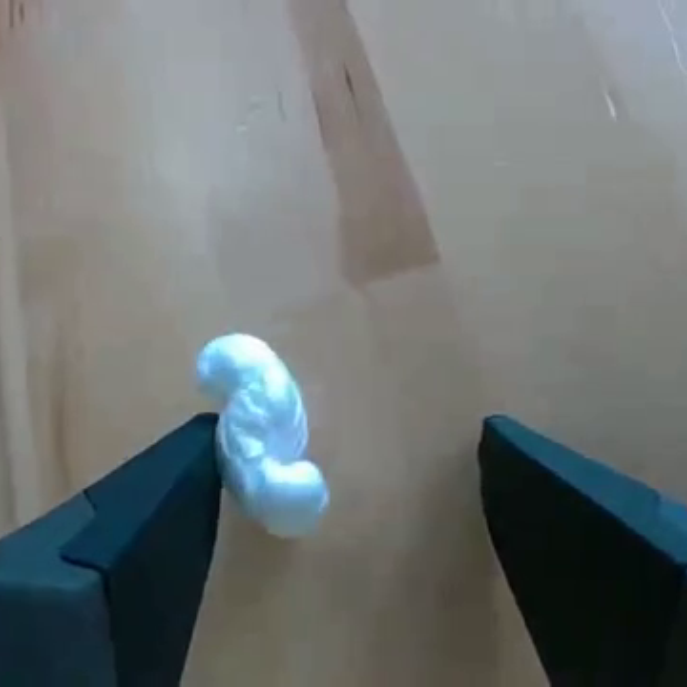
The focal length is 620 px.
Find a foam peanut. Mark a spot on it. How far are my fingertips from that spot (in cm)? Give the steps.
Where the fingertips would meet: at (373, 451), depth ≈ 10.9 cm
Foam peanut: at (260, 458), depth ≈ 10.3 cm
Ahead = object depth − fingertip depth = 10.3 − 10.9 = -0.6 cm
Right of the fingertips ≈ -1.9 cm
Down from the fingertips ≈ 0.0 cm
Total distance = √(ahead² + right² + down²) = √((-0.6)² + (-1.9)² + 0.0²) = 2.0 cm
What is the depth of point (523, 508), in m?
0.088
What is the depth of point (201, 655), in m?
0.102
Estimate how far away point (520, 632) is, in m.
0.096
